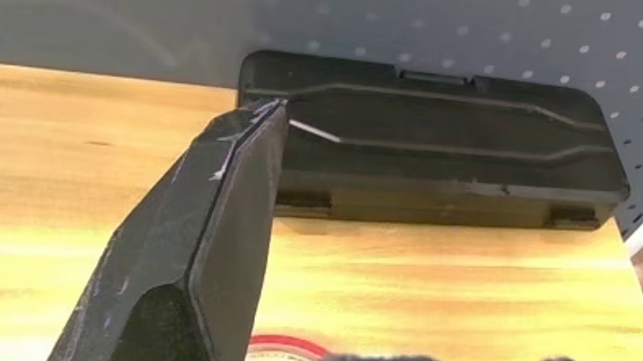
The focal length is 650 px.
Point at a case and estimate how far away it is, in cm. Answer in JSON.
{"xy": [433, 159], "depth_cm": 30.5}
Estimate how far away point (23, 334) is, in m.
0.24
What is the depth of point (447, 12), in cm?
32.6
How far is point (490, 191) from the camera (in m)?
0.31
